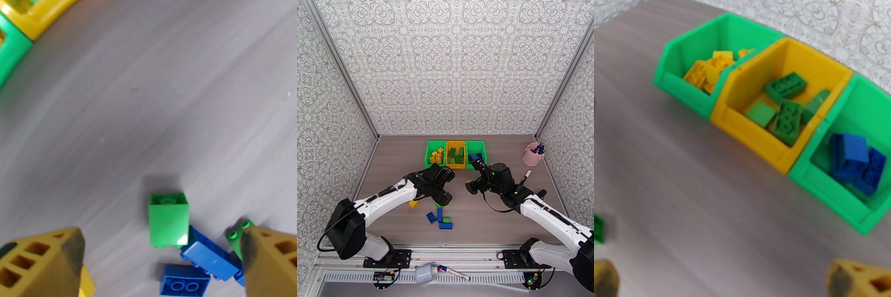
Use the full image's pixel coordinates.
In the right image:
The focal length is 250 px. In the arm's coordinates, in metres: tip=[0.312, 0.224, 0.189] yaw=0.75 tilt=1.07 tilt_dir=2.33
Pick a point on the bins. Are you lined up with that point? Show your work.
Bins: pixel (751, 140)
Going straight down, the gripper lands at: (730, 293)
Error right in the image ≈ 0.027 m
Error up in the image ≈ 0.171 m
Image right, in the arm's axes = (cos(yaw), sin(yaw)) = (cos(0.75), sin(0.75)) = (0.732, 0.682)
Image up, in the arm's axes = (-sin(yaw), cos(yaw)) = (-0.682, 0.732)
Move = error right × image right + error up × image up = 0.027 × (0.732, 0.682) + 0.171 × (-0.682, 0.732) = (-0.097, 0.144) m
Target = tip + move = (0.312, 0.224) + (-0.097, 0.144) = (0.215, 0.368) m
Length of the move = √((-0.097)² + 0.144²) = 0.174 m
Lined up (within 0.02 m)? 0.174 ≥ 0.02, so no
